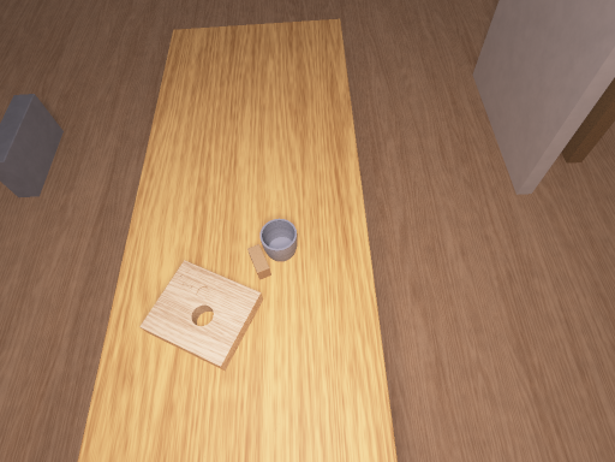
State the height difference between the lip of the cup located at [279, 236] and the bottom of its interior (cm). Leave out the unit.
6.5
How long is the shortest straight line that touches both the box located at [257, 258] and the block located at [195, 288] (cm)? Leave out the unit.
3.7
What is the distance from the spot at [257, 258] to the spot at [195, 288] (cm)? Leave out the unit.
14.7
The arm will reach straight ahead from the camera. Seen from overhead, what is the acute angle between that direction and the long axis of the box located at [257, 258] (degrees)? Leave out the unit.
19
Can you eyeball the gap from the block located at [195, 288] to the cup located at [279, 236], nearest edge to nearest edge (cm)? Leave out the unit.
8.8
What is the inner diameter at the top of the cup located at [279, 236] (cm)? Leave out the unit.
7.3
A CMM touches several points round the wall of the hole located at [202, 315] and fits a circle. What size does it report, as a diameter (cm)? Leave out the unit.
4.5
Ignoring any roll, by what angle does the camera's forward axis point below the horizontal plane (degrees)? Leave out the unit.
59
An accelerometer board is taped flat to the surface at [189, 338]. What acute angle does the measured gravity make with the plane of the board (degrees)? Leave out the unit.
90
